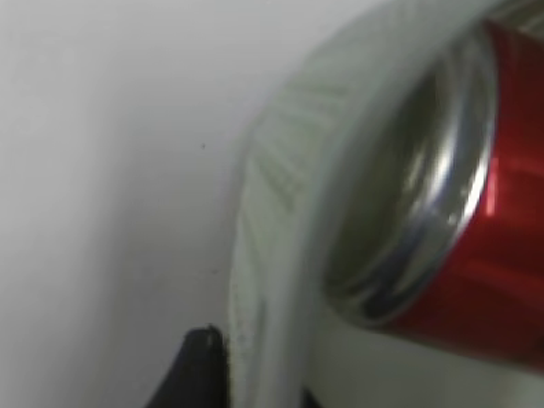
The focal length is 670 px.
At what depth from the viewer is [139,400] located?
0.182 meters

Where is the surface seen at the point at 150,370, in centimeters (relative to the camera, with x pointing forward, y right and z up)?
(18.1, -3.3, -4.5)

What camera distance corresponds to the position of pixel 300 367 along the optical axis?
169mm

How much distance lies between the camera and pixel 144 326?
7.00 inches

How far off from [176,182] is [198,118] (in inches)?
0.67

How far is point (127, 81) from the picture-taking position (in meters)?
0.162

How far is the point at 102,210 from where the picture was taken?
16.8 cm

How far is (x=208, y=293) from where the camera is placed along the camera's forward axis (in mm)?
180

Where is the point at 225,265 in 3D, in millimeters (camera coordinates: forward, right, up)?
(179, -12, -16)

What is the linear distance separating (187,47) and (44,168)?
0.151ft

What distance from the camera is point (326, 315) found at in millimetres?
169

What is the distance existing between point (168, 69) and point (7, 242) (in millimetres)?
59

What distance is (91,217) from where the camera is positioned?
0.167 meters

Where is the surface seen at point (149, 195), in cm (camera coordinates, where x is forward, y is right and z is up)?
(17.0, -3.1, 0.2)

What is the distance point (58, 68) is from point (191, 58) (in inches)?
1.26

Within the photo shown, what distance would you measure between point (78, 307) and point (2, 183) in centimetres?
3.7

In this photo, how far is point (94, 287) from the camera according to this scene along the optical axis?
0.172 m

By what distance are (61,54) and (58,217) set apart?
4.0 centimetres
